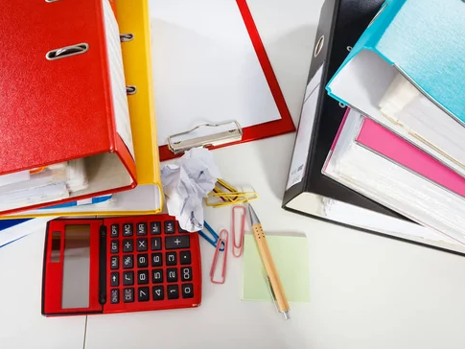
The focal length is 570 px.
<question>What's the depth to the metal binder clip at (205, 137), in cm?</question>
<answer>That's 69 centimeters.</answer>
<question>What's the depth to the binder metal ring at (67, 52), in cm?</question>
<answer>That's 52 centimeters.</answer>
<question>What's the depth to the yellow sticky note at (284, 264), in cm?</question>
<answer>That's 66 centimeters.</answer>
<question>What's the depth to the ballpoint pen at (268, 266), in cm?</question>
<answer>That's 65 centimeters.</answer>
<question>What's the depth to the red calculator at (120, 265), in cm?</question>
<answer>That's 65 centimeters.</answer>
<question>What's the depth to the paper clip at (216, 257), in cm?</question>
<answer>That's 67 centimeters.</answer>
